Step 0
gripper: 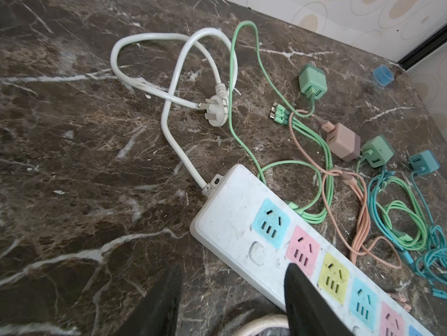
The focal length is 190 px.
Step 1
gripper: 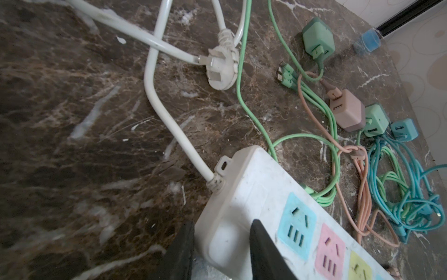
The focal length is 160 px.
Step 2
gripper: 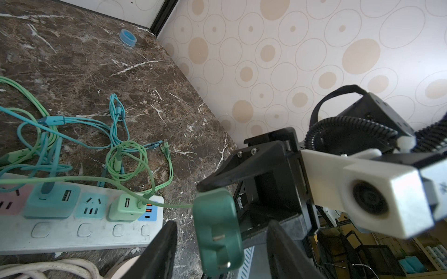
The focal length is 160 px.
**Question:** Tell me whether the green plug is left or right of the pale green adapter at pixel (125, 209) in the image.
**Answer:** right

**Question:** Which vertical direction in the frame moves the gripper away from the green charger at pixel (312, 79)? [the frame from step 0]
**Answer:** down

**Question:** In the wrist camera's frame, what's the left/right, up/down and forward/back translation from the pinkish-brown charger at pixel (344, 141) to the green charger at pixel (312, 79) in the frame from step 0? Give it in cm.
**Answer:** 4.0 cm left / 9.8 cm up / 2.3 cm forward

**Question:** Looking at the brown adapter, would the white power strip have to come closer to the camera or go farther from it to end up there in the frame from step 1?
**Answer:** farther

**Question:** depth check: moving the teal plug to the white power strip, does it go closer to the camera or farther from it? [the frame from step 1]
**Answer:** closer

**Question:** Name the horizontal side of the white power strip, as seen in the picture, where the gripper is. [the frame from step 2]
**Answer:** right

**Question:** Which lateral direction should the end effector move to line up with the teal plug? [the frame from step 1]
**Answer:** right

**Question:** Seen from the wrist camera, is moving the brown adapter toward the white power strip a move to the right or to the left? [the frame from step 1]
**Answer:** left

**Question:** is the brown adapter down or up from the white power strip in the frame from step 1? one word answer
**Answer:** up

